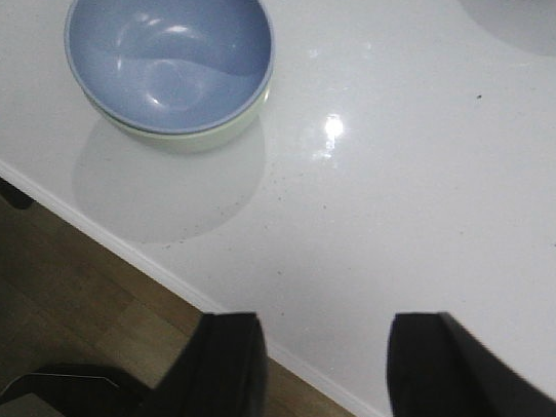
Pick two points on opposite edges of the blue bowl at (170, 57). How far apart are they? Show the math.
Actual size ≈ 13.1 cm
Edge pixels: (68, 57), (272, 57)
Size in pixels = 272 - 68 = 204 px
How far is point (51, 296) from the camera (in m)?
1.091
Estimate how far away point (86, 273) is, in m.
1.115
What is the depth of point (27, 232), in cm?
114.4
